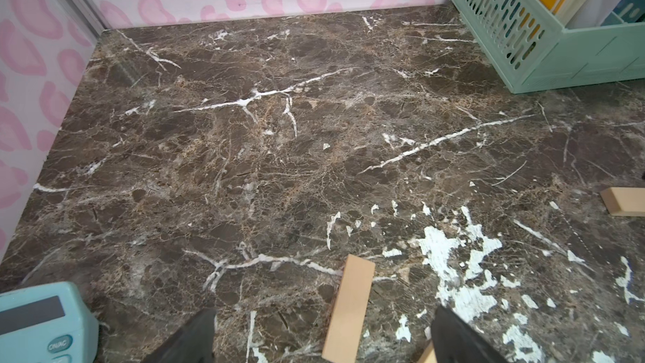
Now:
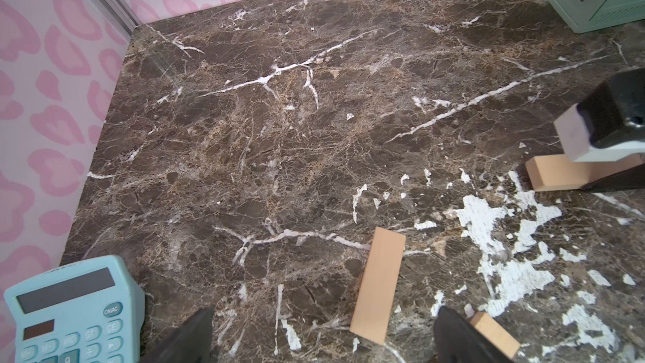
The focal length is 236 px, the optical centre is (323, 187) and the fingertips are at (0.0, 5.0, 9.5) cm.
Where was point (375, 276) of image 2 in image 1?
[347, 301]
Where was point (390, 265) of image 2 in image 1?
[361, 290]
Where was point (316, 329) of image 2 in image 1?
[288, 356]
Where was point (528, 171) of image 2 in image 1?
[476, 207]
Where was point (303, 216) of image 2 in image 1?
[278, 241]
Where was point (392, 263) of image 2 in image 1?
[362, 288]
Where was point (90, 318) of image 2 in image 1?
[31, 355]
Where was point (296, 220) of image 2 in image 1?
[271, 245]
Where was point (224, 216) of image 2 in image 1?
[195, 239]
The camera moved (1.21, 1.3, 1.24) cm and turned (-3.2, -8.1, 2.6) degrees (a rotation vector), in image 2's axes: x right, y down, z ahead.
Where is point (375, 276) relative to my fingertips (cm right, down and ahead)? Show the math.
Same point in image 1: (347, 301)
Lens distortion: small, but non-square pixels can throw off triangulation
Depth: about 20.9 cm
Right of the camera: about 4.6 cm
Down from the camera: about 7.4 cm
From the fingertips = (right, down, depth) - fingertips = (4.6, 7.4, 20.9) - (0.0, 5.0, 9.5) = (4.6, 2.4, 11.4) cm
Between the fingers? no
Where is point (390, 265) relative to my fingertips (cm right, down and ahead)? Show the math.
Same point in image 1: (361, 290)
Lens distortion: small, but non-square pixels can throw off triangulation
Depth: about 21.1 cm
Right of the camera: about 6.0 cm
Down from the camera: about 6.5 cm
From the fingertips = (right, down, depth) - fingertips = (6.0, 6.5, 21.1) - (0.0, 5.0, 9.5) = (6.0, 1.5, 11.6) cm
Between the fingers? no
